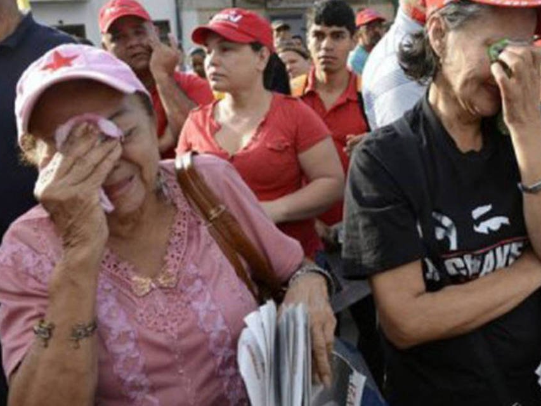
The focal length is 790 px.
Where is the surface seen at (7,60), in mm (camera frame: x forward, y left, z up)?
(2603, 856, 464)

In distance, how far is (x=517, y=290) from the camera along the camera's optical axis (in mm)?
1697

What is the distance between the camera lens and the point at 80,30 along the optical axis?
21.6m

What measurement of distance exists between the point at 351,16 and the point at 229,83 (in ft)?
5.11

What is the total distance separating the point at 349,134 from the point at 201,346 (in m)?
2.50

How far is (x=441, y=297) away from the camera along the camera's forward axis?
1692 millimetres

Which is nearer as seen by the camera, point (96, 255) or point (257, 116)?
point (96, 255)

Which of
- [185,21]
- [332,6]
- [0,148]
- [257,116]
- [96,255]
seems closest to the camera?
[96,255]

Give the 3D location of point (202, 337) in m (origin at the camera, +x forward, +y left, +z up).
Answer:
(1.62, 0.14, -0.27)

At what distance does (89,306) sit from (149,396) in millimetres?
258

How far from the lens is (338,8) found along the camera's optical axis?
4515mm

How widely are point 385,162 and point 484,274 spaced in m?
0.33

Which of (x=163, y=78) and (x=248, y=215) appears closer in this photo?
(x=248, y=215)

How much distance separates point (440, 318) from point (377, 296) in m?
0.14

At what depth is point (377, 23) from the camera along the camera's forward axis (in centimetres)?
773

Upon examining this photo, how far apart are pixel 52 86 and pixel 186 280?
1.55 feet

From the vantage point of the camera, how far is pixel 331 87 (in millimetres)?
4258

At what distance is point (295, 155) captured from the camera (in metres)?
3.20

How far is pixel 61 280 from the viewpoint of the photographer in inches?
56.7

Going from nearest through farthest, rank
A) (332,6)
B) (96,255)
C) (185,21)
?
1. (96,255)
2. (332,6)
3. (185,21)

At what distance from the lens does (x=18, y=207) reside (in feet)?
8.33

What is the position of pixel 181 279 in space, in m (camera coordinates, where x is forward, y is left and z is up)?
(1.65, 0.18, -0.16)

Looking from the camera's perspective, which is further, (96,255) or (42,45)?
(42,45)
